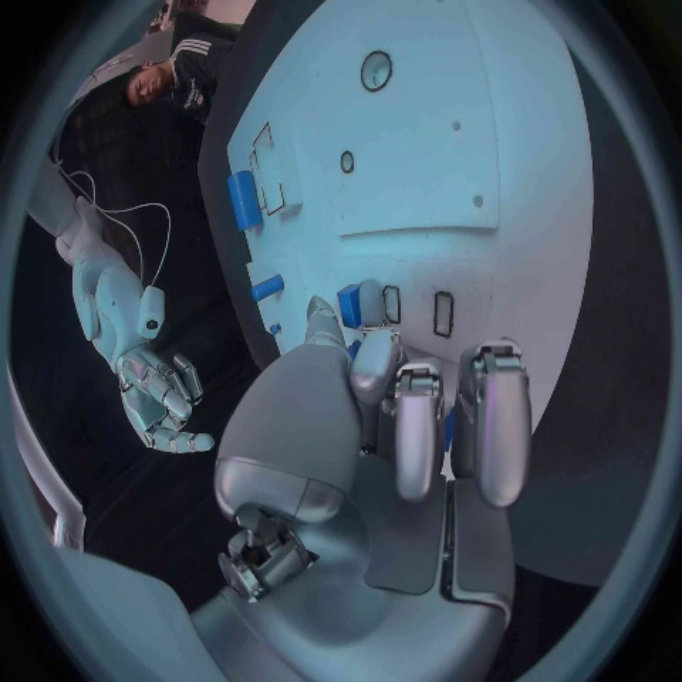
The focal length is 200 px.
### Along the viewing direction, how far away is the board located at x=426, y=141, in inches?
approximately 2.9 inches

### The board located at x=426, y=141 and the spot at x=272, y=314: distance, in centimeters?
approximately 26.4 centimeters

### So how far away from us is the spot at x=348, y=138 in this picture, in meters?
approximately 0.100 meters

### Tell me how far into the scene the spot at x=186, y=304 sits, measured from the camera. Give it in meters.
approximately 0.727 meters

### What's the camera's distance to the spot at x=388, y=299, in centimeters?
approximately 13.4 centimeters

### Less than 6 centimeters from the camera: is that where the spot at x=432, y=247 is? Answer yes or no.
no

